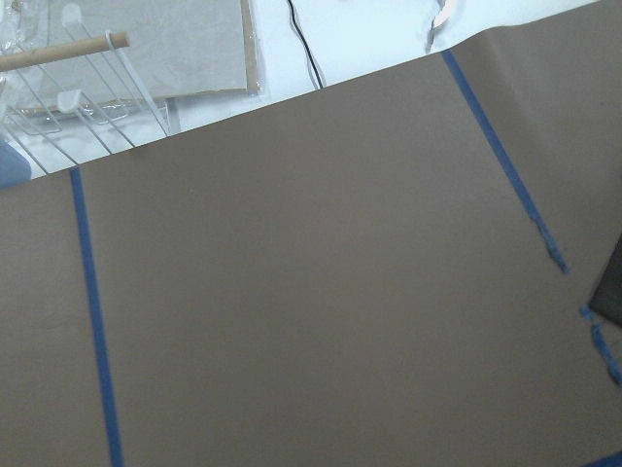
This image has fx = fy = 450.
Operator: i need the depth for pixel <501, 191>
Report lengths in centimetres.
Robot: That's 43.0 cm.
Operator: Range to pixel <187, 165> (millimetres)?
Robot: It's about 453 mm away.
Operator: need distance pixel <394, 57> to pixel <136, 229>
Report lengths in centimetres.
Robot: approx 39.3 cm
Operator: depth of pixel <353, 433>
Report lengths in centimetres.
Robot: It's about 36.7 cm away.
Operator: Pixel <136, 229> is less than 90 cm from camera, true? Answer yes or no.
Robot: yes
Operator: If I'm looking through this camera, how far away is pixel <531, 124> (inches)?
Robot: Maybe 17.8 in.
